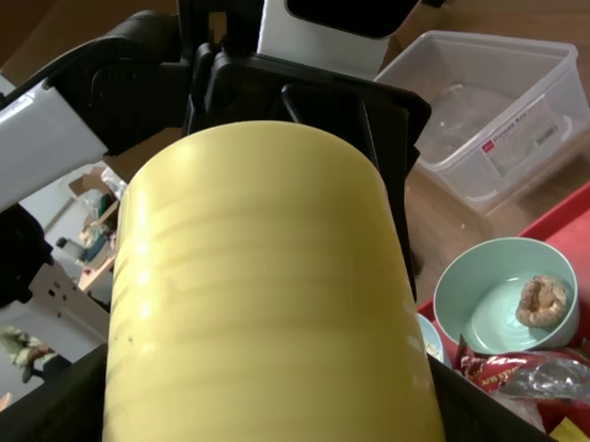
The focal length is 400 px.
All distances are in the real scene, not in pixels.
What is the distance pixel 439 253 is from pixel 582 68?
0.303 metres

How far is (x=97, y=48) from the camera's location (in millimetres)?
199

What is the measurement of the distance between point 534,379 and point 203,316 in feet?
1.053

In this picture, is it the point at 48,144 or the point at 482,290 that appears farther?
the point at 482,290

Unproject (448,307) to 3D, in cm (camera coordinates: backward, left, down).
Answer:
(-41.3, -15.2, 8.7)

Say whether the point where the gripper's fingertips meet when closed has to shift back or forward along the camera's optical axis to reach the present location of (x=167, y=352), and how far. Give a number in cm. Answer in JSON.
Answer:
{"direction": "back", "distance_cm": 3.2}

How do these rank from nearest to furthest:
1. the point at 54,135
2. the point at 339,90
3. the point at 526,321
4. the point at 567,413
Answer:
the point at 339,90, the point at 54,135, the point at 567,413, the point at 526,321

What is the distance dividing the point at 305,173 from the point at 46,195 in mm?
2639

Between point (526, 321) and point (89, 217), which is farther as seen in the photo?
point (89, 217)

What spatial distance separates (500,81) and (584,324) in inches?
14.03

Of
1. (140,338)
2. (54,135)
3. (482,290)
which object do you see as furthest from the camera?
(482,290)

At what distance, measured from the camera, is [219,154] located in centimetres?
7.5

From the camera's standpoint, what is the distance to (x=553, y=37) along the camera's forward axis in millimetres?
611

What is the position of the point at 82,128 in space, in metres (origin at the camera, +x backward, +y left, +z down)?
(-0.228, 0.127, -0.056)

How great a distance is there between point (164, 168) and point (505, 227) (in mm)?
469

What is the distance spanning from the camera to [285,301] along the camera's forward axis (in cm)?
6.5

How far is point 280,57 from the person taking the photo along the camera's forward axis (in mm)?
147

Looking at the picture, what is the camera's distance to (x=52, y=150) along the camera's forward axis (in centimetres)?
24.2

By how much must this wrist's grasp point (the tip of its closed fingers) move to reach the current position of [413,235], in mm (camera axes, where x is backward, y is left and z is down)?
(-462, -168, -15)

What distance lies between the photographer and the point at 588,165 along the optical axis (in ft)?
1.469

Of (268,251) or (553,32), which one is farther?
(553,32)

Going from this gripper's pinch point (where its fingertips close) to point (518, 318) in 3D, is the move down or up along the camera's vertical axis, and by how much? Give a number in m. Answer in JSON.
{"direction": "down", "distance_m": 0.052}

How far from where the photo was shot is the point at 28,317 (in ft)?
1.156

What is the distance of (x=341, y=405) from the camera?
2.34 inches

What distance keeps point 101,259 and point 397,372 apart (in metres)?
2.251

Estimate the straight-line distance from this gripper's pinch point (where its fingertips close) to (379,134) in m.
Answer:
0.087

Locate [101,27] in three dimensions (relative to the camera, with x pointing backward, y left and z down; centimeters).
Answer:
(-79.8, 40.6, -40.7)
